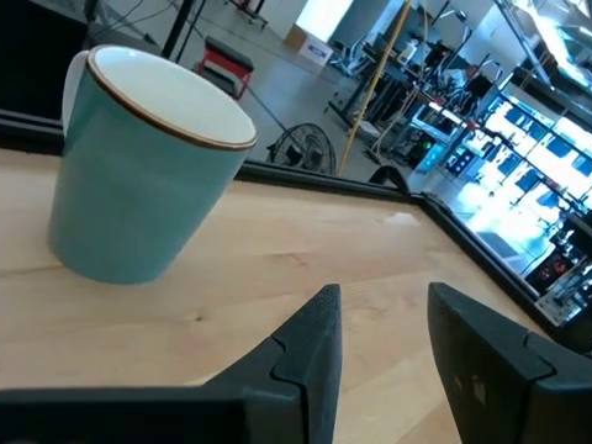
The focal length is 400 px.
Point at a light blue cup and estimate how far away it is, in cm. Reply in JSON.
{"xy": [144, 185], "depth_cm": 21.2}
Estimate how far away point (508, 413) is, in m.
0.064
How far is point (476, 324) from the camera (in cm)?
7.8
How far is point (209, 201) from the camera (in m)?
0.246
